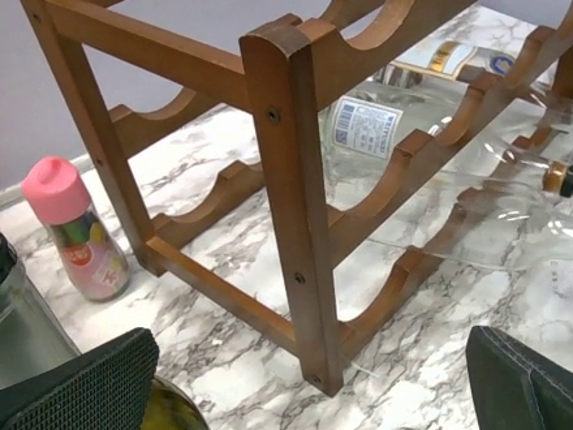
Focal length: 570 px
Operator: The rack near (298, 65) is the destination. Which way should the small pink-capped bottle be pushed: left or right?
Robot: right
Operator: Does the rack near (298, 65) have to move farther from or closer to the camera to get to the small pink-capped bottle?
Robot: farther
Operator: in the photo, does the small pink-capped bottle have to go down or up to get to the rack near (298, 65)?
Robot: up
